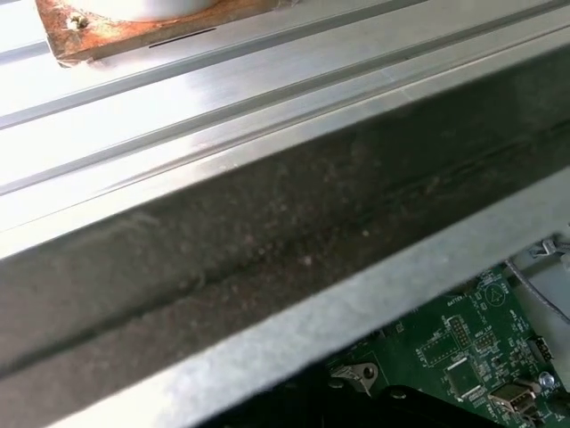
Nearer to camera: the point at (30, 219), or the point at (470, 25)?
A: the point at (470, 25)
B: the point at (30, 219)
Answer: B
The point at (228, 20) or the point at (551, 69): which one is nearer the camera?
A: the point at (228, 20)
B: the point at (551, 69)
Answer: B
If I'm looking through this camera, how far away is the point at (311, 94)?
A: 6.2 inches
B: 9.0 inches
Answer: B
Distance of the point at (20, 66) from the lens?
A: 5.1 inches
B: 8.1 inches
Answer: B
